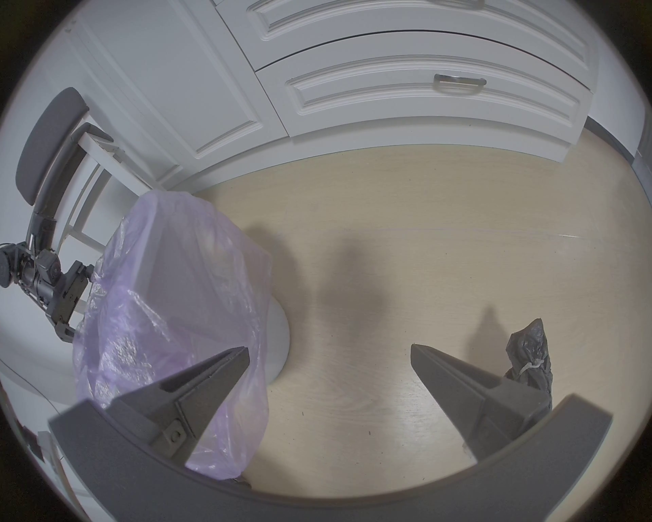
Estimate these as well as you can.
Q1. The spot at column 431, row 121 closer than 10 centimeters to the lens?
1: Yes 2: No
A1. 2

Q2. For this image, determine the depth of the spot at column 403, row 135.
1: 34.4 centimeters 2: 71.1 centimeters
A2. 1

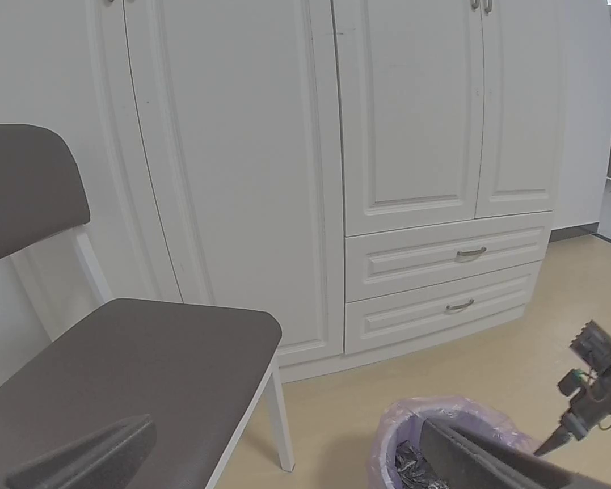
Q3. The spot at column 264, row 214 closer than 80 centimeters to the lens?
1: Yes 2: No
A3. 1

Q4. For this image, determine the depth of the spot at column 403, row 101.
1: 130.3 centimeters 2: 274.8 centimeters 3: 61.8 centimeters 4: 29.3 centimeters
A4. 3

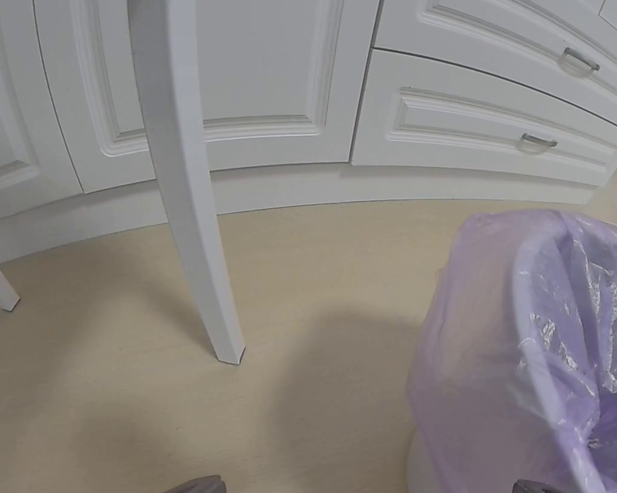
Q5. The spot at column 151, row 220 closer than 27 centimeters to the lens?
1: Yes 2: No
A5. 2

Q6. For this image, determine the depth of the spot at column 395, row 300.
1: 41.2 centimeters 2: 82.1 centimeters 3: 163.4 centimeters
A6. 1

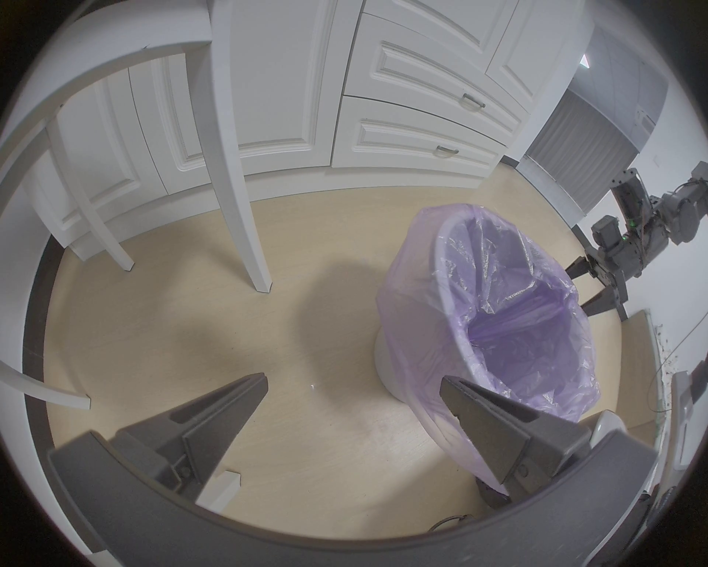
Q7. The spot at column 346, row 392 closer than 10 centimeters to the lens?
1: No 2: Yes
A7. 1

Q8. For this image, determine the depth of the spot at column 368, row 454.
1: 23.7 centimeters 2: 5.0 centimeters 3: 10.9 centimeters 4: 51.6 centimeters
A8. 1

